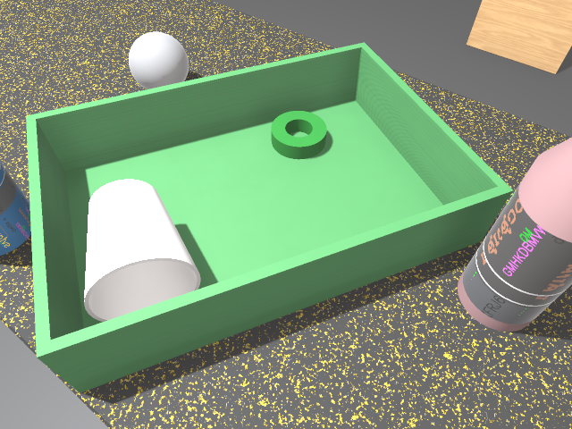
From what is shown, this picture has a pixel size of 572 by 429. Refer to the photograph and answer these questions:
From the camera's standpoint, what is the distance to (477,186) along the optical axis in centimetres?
38.7

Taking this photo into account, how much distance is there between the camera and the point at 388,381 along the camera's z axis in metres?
0.333

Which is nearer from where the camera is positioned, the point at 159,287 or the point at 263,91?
the point at 159,287

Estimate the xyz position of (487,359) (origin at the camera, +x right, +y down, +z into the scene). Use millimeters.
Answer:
(164, 118, 345)

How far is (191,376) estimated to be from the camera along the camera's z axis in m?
0.334

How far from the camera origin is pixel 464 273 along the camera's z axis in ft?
1.230

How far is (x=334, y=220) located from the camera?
1.411 feet

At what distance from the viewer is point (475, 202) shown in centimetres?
35.2

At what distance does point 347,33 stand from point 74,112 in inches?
68.88

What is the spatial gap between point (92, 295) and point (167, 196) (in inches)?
5.85

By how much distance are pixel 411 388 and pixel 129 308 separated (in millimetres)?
238

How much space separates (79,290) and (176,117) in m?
0.211

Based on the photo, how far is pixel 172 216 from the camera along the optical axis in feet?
1.415

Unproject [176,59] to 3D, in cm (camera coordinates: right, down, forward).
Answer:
(-13.5, -19.1, 52.2)

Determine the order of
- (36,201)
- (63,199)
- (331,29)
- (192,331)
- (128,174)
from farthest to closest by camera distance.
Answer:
1. (331,29)
2. (128,174)
3. (63,199)
4. (36,201)
5. (192,331)

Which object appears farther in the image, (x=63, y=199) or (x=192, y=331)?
(x=63, y=199)

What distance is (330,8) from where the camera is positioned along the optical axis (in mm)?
2089

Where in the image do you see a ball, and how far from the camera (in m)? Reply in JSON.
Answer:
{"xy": [157, 60], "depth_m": 0.511}
